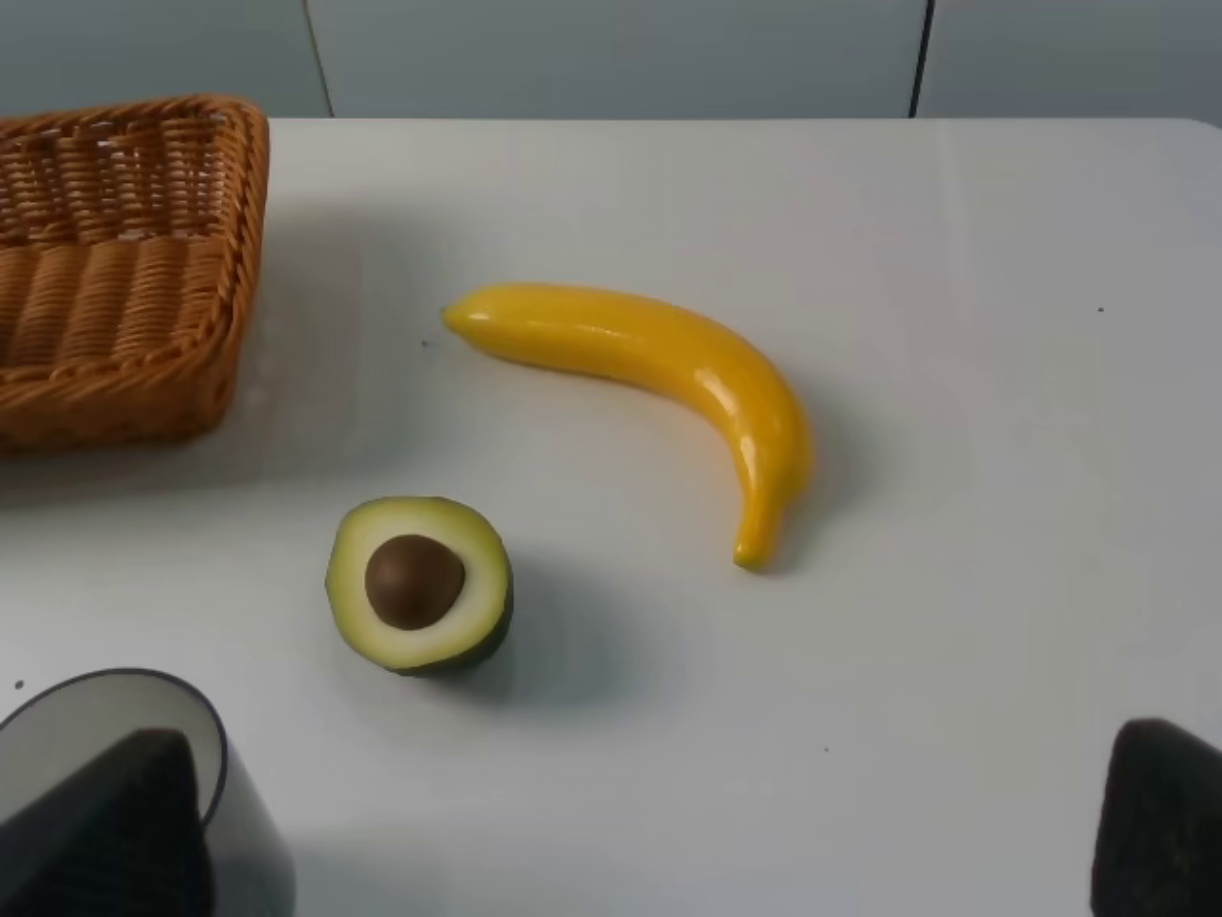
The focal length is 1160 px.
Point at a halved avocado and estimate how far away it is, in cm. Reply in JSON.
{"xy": [419, 581], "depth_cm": 39.4}
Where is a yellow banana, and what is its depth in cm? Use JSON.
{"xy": [659, 373], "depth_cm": 50.3}
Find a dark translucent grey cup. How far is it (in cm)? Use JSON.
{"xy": [115, 703], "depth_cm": 31.5}
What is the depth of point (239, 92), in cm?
84.1
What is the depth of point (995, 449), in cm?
49.4
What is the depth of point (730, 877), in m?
0.377
